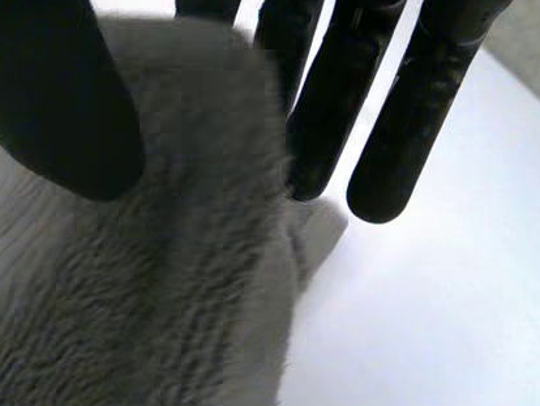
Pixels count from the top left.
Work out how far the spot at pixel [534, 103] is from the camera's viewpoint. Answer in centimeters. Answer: 61 cm
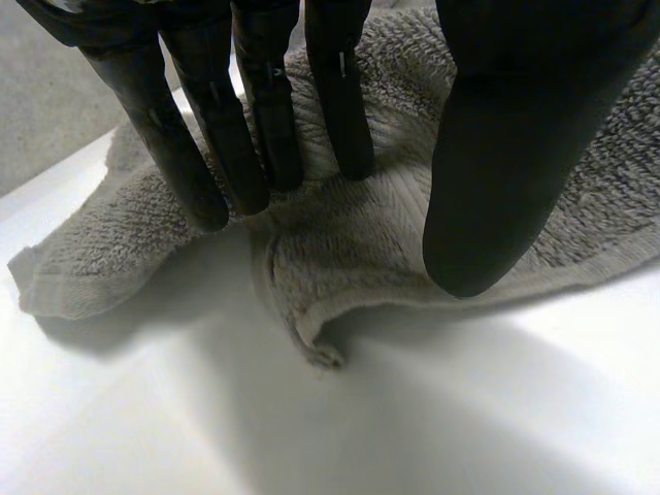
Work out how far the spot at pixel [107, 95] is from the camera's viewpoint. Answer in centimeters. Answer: 60 cm
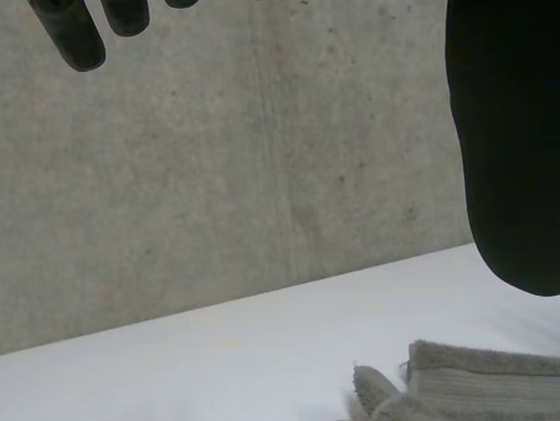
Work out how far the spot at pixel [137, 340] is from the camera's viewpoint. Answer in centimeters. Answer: 66 cm
